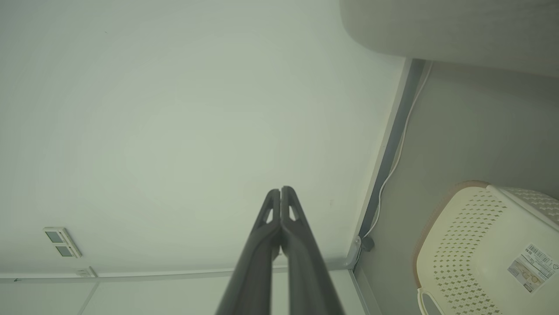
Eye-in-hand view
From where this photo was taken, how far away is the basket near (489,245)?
17.6 in

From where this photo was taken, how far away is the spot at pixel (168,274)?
39.7 in

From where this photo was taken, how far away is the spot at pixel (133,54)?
22.1 in

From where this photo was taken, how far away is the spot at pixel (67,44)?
20.8 in

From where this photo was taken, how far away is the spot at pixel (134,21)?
20.6 in

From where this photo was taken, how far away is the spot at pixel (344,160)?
32.0 in

